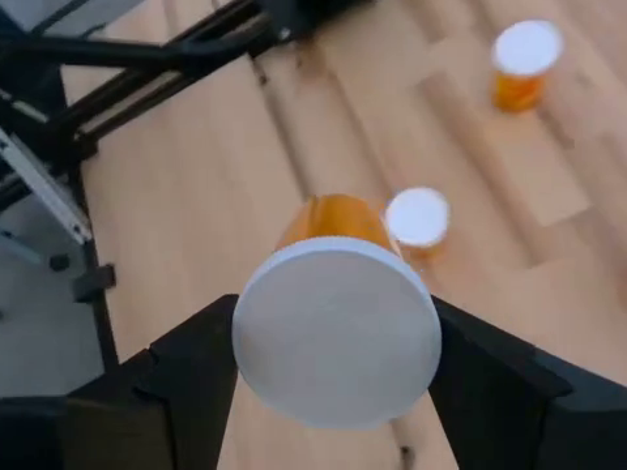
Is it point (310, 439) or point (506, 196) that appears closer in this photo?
point (310, 439)

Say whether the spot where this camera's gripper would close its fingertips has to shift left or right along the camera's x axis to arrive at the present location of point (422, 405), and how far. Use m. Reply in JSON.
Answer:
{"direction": "right", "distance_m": 0.083}

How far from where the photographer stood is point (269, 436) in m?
0.335

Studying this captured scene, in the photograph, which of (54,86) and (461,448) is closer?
(461,448)

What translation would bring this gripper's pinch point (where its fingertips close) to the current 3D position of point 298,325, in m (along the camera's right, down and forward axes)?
(-0.008, 0.000, -0.020)

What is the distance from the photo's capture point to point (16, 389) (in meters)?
1.473

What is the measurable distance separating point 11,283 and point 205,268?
5.306 feet

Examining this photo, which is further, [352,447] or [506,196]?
[506,196]

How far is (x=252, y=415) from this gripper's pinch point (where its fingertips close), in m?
0.273

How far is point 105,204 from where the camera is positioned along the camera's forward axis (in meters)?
0.499

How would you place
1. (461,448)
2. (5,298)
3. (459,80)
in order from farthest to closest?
(5,298)
(459,80)
(461,448)

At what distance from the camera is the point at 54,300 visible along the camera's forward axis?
1.521 meters

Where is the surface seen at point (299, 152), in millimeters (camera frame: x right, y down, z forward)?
(-15, -86, 439)

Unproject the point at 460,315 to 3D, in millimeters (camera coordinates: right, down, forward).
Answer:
(32, 17, 93)

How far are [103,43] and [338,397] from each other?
452 mm

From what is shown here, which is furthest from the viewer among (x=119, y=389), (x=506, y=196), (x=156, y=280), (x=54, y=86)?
(x=54, y=86)

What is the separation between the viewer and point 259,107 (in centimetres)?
41.5

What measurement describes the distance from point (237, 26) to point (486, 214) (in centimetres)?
34.9

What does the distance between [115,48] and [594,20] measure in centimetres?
45.0

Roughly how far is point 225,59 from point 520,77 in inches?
12.03

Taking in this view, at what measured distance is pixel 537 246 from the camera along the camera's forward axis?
352mm

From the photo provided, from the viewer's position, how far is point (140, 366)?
2.57 inches

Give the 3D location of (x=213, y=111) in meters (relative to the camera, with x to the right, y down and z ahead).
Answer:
(-0.104, -0.128, 0.435)

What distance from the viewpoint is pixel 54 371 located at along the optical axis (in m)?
1.444

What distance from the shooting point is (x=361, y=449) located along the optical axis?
31.3 centimetres

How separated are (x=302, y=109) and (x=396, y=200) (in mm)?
179

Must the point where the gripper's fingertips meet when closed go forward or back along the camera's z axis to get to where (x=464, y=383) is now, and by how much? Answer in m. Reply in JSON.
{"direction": "back", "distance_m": 0.027}
